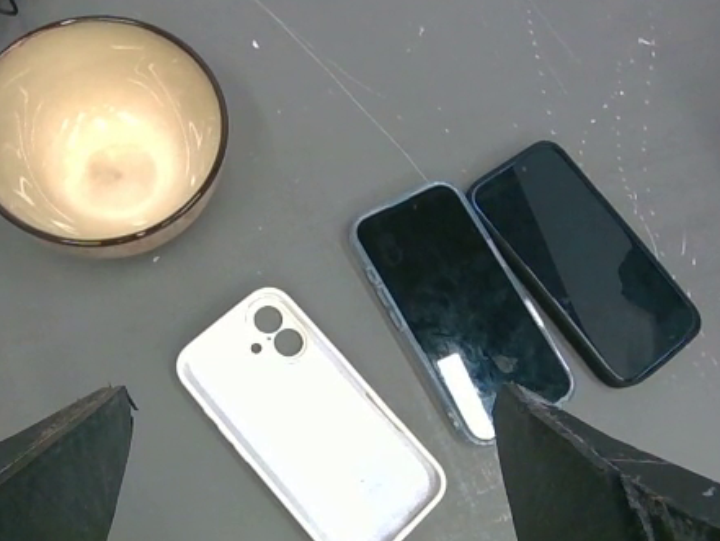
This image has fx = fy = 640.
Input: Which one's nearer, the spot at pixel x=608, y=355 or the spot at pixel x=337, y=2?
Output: spot at pixel x=608, y=355
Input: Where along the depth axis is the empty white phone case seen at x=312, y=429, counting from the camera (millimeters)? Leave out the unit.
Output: 342
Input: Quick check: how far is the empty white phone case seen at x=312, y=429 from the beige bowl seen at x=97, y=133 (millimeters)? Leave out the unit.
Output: 208
